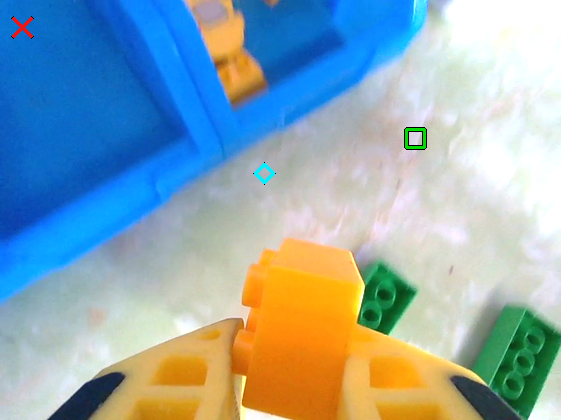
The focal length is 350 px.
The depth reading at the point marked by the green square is 10 in.
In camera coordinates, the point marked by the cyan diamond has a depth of 10 in.
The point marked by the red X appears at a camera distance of 10 in.
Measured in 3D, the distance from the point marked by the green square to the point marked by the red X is 12 in.
